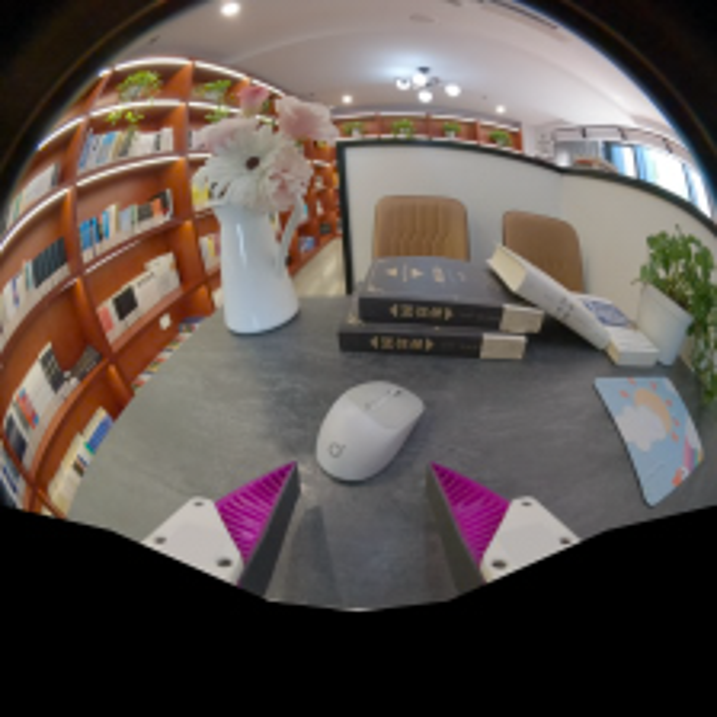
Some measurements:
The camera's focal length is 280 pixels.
Could you tell me whether the white mouse would fit into a gap 8 centimeters wide? Yes or no?

yes

Distance of the white mouse near (366, 424) relative to the book near (398, 289)? Use centimetres.

approx. 19.0 centimeters

The book near (398, 289) or the white mouse: which one is farther away from the camera?

the book

